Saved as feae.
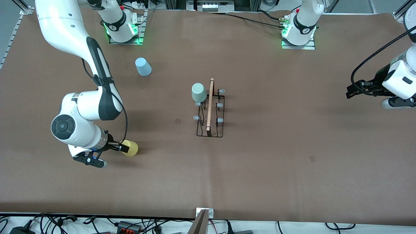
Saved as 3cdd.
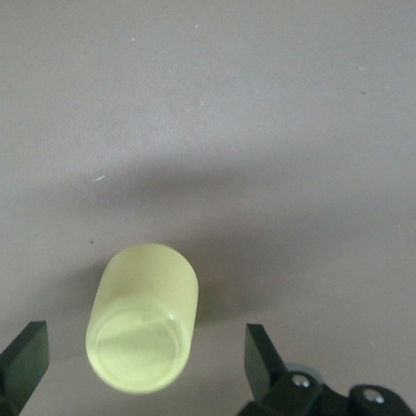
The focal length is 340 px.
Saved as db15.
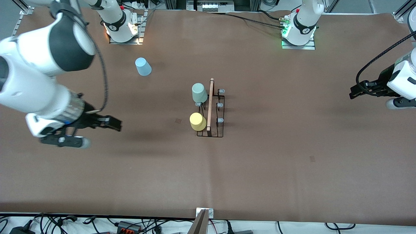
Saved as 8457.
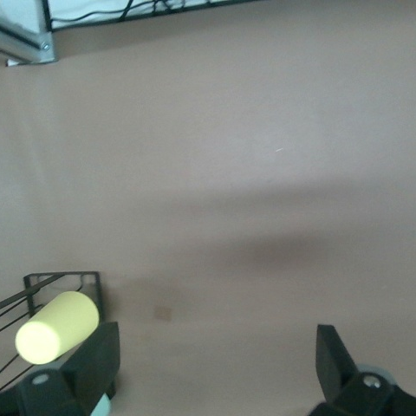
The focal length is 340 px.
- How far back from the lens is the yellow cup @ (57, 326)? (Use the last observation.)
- 43.1 centimetres from the camera.
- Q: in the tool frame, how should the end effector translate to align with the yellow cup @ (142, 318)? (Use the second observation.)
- Go 0.4 centimetres to the left and 0.3 centimetres up.
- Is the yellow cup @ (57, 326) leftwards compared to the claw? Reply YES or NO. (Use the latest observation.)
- YES
